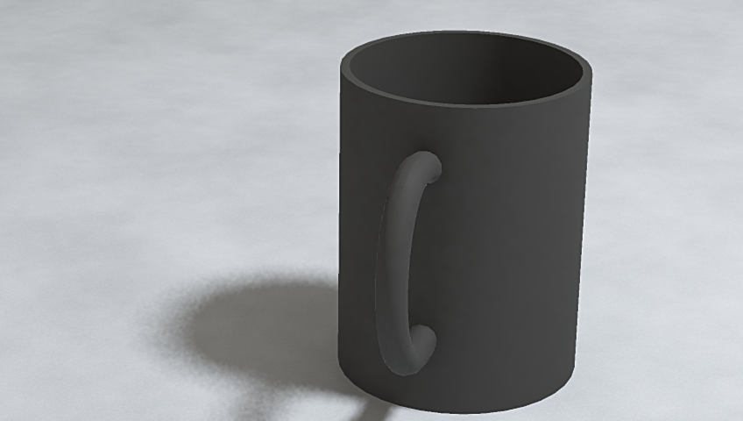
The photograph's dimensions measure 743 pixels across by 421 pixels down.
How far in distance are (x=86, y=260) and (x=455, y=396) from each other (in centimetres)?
18.1

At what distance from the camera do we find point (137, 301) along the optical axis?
67.0cm

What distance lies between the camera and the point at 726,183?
0.79 meters

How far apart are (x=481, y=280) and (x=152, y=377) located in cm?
11.9

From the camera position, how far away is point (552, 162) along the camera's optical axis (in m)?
0.57

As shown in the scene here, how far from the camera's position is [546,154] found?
0.57 meters

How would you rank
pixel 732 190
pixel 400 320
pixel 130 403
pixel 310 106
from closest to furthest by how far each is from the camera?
pixel 400 320 < pixel 130 403 < pixel 732 190 < pixel 310 106

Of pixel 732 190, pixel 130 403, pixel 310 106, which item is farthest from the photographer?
pixel 310 106

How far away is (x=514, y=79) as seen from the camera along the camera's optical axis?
0.63m

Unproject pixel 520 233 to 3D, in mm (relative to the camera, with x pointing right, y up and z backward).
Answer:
(46, -7, -574)

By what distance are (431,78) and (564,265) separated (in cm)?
8.5

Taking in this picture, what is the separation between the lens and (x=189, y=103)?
87.4cm

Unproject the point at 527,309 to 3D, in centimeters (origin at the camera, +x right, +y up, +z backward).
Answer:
(5.0, -3.1, -58.6)

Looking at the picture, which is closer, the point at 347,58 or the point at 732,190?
the point at 347,58

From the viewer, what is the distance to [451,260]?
22.61 inches

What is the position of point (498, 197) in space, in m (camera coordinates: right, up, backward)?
(0.039, 0.004, -0.567)

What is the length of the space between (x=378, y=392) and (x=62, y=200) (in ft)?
0.70

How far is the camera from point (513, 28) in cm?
99.7

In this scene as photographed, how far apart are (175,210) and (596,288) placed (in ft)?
0.59

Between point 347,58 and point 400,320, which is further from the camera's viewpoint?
point 347,58

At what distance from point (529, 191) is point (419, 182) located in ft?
0.14

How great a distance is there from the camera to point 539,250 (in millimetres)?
581
